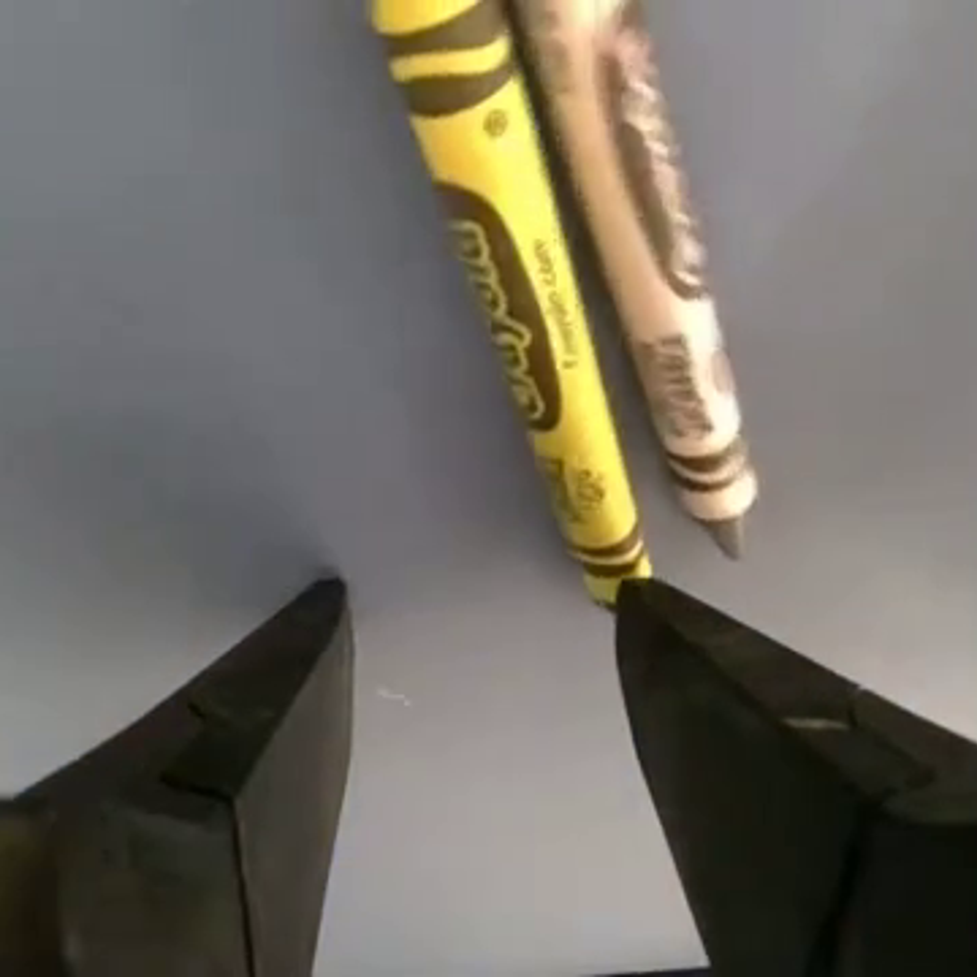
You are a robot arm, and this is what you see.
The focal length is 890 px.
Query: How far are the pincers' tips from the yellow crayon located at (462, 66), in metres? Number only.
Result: 0.065
